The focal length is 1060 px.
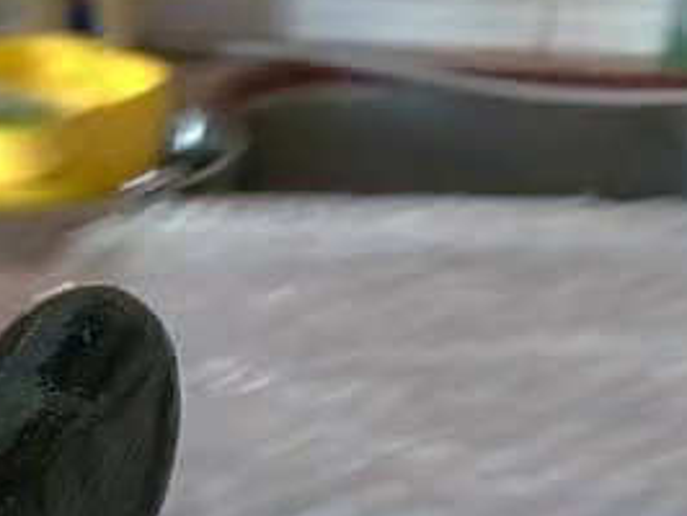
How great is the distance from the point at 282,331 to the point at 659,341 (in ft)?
0.367

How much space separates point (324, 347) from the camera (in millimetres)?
298

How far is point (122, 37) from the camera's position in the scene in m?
0.610

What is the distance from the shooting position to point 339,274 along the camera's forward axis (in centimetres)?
32.6

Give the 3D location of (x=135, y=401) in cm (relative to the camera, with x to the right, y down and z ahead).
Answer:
(-1.8, 1.3, 9.2)

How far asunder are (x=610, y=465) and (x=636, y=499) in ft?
0.037

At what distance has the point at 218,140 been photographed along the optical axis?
458 mm

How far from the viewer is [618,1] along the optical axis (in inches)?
30.21

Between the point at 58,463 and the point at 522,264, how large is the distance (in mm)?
275

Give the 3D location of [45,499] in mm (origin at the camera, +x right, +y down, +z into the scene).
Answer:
(-20, 16, 72)

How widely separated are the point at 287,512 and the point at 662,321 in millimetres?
133

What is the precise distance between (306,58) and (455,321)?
0.422 m

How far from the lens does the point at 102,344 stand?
9.1 centimetres

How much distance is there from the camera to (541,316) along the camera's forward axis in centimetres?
31.3

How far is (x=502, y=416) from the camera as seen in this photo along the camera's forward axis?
276 millimetres

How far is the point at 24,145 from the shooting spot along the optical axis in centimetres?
36.7

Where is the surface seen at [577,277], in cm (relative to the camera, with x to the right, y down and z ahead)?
(7.6, 0.6, 33.2)

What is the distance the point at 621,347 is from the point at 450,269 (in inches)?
2.45
